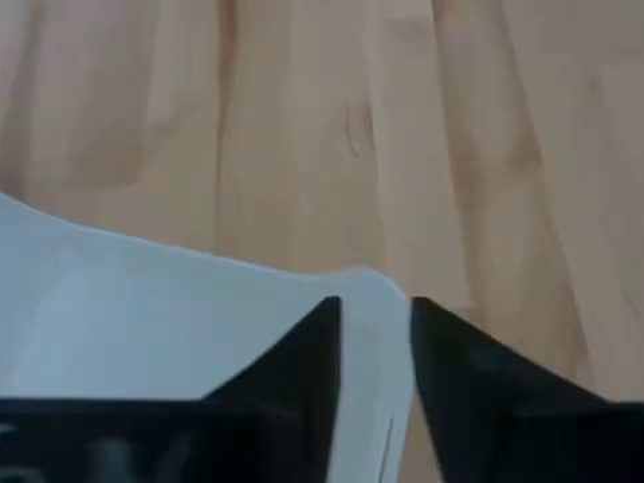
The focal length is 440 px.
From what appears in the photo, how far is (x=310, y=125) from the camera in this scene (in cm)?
25.9

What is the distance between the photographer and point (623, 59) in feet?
0.847

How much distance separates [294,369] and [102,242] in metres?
0.211

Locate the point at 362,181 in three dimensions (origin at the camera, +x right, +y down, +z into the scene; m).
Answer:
(0.023, -0.033, 0.243)

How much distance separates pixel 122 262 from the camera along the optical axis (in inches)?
9.39

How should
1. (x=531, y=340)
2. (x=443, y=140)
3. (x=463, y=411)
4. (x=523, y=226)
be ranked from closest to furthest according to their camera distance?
(x=463, y=411) → (x=531, y=340) → (x=523, y=226) → (x=443, y=140)

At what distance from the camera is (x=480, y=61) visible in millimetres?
266

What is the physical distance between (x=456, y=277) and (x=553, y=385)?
0.161 meters

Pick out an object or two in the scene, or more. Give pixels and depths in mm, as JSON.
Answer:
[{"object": "white basket", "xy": [153, 336], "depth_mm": 223}]

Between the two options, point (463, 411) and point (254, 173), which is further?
point (254, 173)

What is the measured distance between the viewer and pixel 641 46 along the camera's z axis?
26.1 centimetres

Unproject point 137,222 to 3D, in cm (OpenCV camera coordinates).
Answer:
(-10.2, -1.1, 24.6)

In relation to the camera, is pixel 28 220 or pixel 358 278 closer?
pixel 358 278

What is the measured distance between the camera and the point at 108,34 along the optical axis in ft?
0.973

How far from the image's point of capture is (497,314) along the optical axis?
8.34 inches

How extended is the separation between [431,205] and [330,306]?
0.153 metres

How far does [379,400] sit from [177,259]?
12.7 cm

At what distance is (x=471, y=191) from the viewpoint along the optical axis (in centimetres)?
23.6
